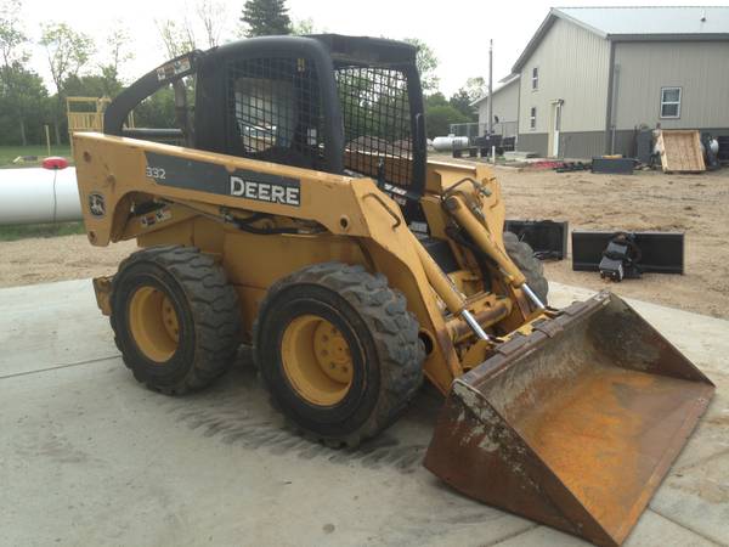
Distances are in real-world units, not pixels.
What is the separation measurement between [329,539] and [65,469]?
1.45 meters

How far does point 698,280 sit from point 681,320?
1.74 m

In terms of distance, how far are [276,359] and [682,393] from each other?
2253 mm

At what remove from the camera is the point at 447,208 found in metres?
4.20

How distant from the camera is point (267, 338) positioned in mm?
3400

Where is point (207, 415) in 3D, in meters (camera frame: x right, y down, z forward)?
(-0.91, 0.82, 3.79)

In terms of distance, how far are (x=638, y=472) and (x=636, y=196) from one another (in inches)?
477

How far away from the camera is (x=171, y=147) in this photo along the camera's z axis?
3879mm

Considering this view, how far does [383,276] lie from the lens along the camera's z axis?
322cm

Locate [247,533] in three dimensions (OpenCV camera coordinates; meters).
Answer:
(-0.47, 1.05, 2.66)

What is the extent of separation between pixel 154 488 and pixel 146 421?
0.78 metres

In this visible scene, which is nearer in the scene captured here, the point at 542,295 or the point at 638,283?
the point at 542,295

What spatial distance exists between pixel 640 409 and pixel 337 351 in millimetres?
1619

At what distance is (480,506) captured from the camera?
2781 millimetres

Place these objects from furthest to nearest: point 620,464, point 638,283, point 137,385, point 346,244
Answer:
point 638,283 > point 137,385 > point 346,244 > point 620,464

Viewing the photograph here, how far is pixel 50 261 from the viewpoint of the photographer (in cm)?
838

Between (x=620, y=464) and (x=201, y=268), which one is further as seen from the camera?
(x=201, y=268)

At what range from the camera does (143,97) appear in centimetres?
435

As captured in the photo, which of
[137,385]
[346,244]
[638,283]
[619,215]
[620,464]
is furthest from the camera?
[619,215]

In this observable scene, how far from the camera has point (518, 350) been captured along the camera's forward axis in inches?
122

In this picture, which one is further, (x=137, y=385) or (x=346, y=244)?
(x=137, y=385)

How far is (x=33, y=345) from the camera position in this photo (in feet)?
16.6

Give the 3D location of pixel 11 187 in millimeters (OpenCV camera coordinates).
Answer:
(-5059, -1228, 9430)
